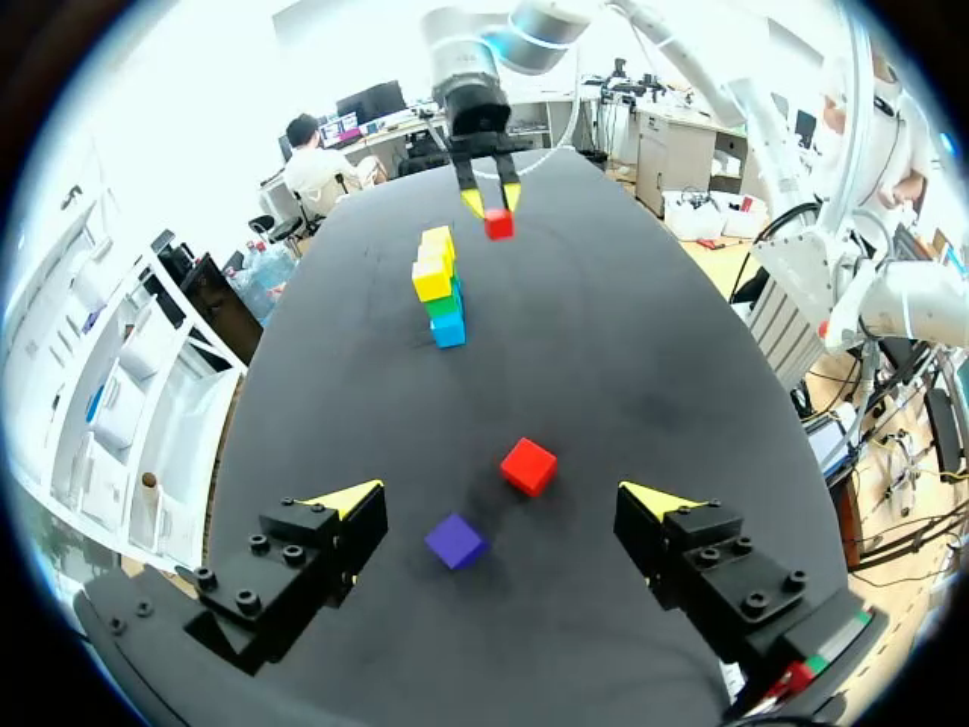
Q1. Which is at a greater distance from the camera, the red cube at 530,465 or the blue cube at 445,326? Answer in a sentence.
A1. Looking at the red cube at 530,465 and the blue cube at 445,326, the one further back is the blue cube.

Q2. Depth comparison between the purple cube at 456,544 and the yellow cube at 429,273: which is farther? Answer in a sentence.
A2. Of the purple cube at 456,544 and the yellow cube at 429,273, the camera is farther from the yellow cube.

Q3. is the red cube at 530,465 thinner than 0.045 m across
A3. Yes

